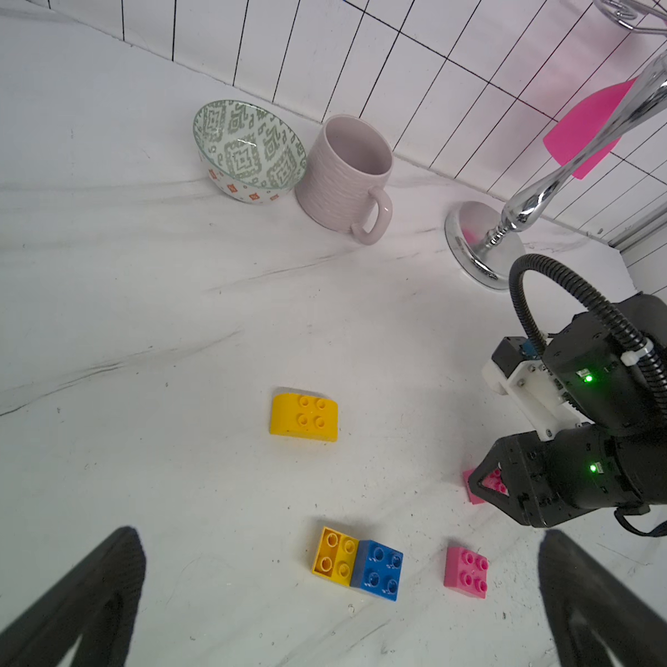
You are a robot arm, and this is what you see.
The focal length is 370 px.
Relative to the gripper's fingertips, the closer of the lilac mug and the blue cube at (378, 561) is the blue cube.
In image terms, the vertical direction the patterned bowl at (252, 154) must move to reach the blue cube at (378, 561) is down.
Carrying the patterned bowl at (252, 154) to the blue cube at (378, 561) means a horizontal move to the right in the frame.
